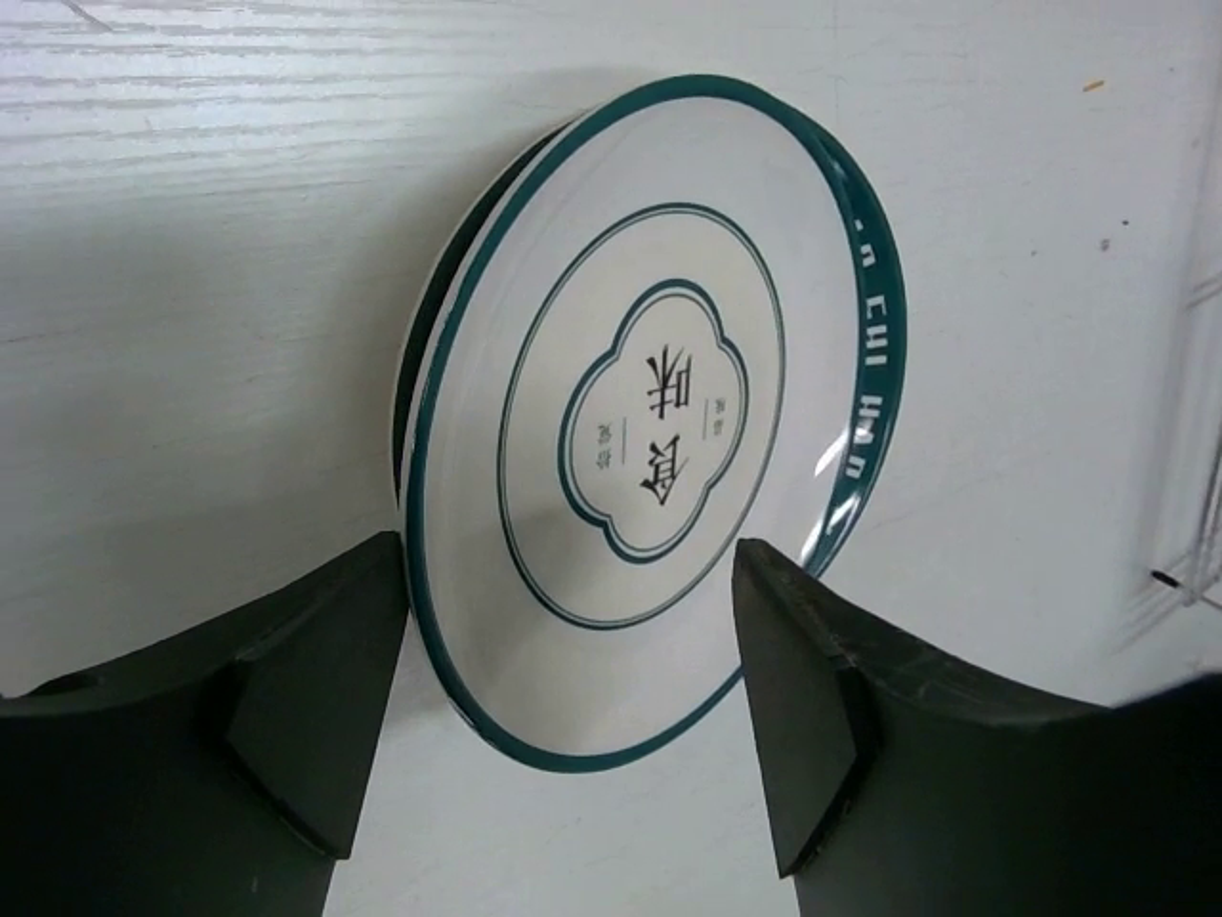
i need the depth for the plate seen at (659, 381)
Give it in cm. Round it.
The plate seen at (659, 381) sits about 21 cm away.
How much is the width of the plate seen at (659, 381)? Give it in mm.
I'd estimate 173 mm.
